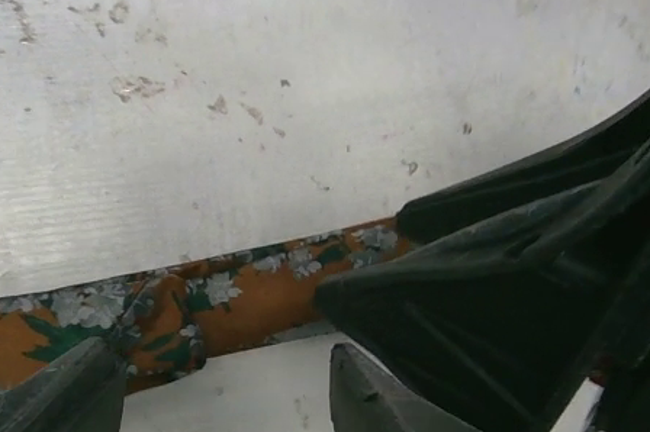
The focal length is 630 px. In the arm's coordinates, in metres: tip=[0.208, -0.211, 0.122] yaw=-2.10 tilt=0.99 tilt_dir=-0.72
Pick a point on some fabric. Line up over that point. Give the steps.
Fabric: at (184, 313)
Spot straight below the gripper: (168, 344)
Error right in the picture ~ 0.006 m
Error up in the picture ~ 0.011 m
Picture right, in the arm's axes = (cos(yaw), sin(yaw)) = (cos(-2.10), sin(-2.10)) = (-0.505, -0.863)
Picture up, in the arm's axes = (-sin(yaw), cos(yaw)) = (0.863, -0.505)
Move = error right * picture right + error up * picture up = 0.006 * (-0.505, -0.863) + 0.011 * (0.863, -0.505) = (0.006, -0.011) m
Target = tip + move = (0.208, -0.211) + (0.006, -0.011) = (0.214, -0.222) m
Distance to move = sqrt(0.006**2 + (-0.011)**2) = 0.013 m
Lined up to begin with (within 0.02 m)? 0.013 < 0.02, so yes
